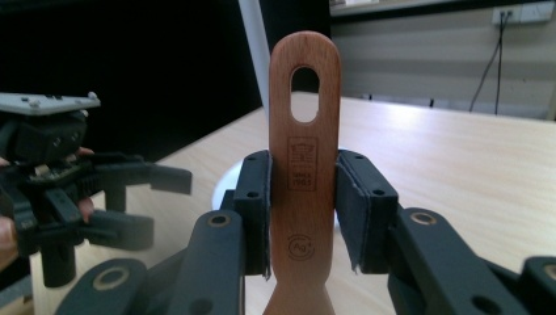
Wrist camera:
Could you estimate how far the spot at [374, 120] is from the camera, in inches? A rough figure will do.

20 inches

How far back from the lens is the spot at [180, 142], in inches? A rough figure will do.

41 inches

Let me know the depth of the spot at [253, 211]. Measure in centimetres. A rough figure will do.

7 centimetres

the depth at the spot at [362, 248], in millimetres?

74 millimetres

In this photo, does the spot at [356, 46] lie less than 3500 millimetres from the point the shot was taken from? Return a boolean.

true

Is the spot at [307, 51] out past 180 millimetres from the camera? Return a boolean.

false

